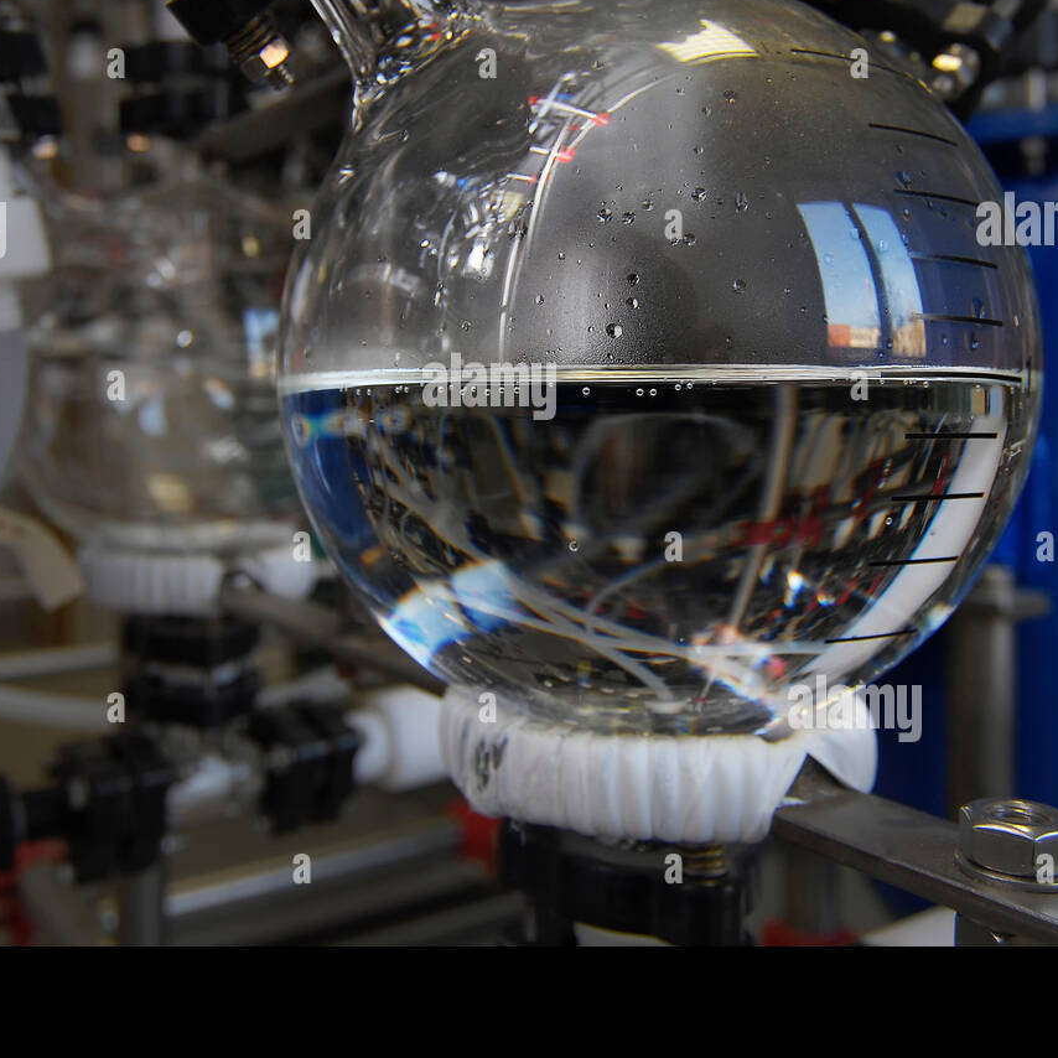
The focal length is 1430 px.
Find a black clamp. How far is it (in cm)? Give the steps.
Pixel: (627, 887)
Opposite edges: (501, 869), (748, 907)
Size in the image = √((748 - 501)² + (907 - 869)²) = 250 px
Physical size ≈ 5.9 cm
Depth = focal length · physical size / size in the image = 1430 · 5.9 / 250 = 33.7 cm
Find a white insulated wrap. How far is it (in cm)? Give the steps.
Pixel: (639, 774)
Opposite edges: (446, 768), (875, 778)
Size in the image = √((875 - 446)² + (778 - 768)²) = 429 px
Physical size ≈ 9.7 cm
Depth = focal length · physical size / size in the image = 1430 · 9.7 / 429 = 32.3 cm
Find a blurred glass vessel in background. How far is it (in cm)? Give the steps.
Pixel: (160, 373)
Opposite edges: (160, 182), (160, 549)
Size in the image = 549 - 182 = 367 px
Physical size ≈ 18.1 cm
Depth = focal length · physical size / size in the image = 1430 · 18.1 / 367 = 70.5 cm
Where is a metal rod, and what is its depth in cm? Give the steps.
Pixel: (981, 691)
Opposite edges: (974, 798), (990, 565)
Size in the image = √((990 - 974)² + (798 - 565)²) = 234 px
Physical size ≈ 7.8 cm
Depth = focal length · physical size / size in the image = 1430 · 7.8 / 234 = 47.7 cm
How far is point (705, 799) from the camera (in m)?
0.32
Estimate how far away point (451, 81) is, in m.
0.31
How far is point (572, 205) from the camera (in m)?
0.28
